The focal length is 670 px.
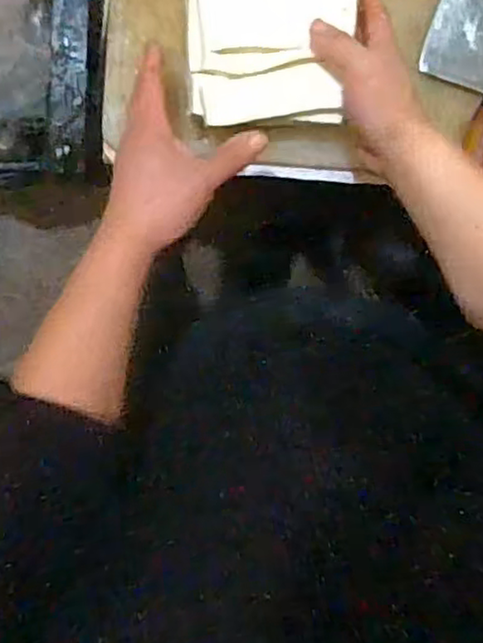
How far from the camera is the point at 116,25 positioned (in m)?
0.517

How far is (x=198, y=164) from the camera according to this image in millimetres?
439

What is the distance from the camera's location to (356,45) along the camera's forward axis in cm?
44.1

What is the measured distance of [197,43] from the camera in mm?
470

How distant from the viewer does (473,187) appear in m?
0.420

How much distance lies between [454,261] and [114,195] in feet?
0.760

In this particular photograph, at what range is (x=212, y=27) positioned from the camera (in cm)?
46.8

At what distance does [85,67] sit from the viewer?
0.526 meters

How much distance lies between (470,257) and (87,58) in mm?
341

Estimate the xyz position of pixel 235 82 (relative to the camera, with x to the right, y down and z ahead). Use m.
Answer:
(-0.004, -0.184, 0.484)

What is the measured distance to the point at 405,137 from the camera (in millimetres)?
430

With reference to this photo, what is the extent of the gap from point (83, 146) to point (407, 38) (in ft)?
0.968

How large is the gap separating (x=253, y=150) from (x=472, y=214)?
0.149 meters

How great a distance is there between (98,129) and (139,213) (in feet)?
0.510

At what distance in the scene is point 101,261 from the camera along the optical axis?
1.390 feet

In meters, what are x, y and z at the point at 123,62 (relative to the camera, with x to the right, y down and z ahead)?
(-0.097, -0.217, 0.523)

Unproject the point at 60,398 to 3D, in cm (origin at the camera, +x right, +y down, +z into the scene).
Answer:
(-10.6, 4.1, 39.9)
